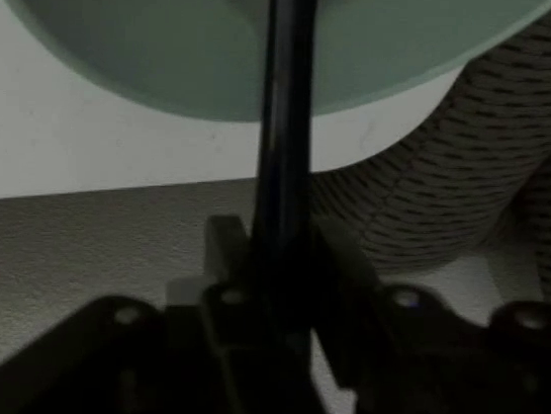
Who is nearer to the camera, the surface at (98, 275) or the spoon at (290, 36)?
spoon at (290, 36)
Depth estimate for the bowl at (160, 48), please. (in inches) A rough figure will do. Leave out the unit.
7
camera to the surface at (385, 257) distance pls
(in inches) A rough figure will do. Leave out the unit.
23
depth of the surface at (293, 161)
(in inches) A rough figure will do. Leave out the unit.
6
Depth of the surface at (3, 52) from the viewer? (in inches) A rough figure will do. Leave out the unit.
9
In the actual world, the bowl at (160, 48) is how far from the surface at (185, 123)? (in inches) A rough figure will do. Leave out the unit.
4
Now find how far the surface at (385, 257) is from the surface at (46, 251). (in inches) A rough figure will do. Leave out the unit.
10
